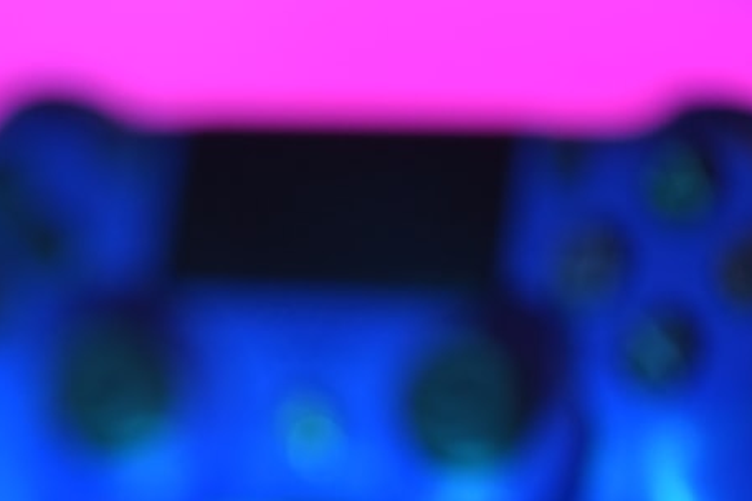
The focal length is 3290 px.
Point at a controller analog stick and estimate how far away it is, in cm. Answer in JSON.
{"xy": [114, 381], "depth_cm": 52.1}
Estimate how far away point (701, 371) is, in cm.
48.8
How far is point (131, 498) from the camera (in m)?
0.531
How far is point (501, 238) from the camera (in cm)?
51.6
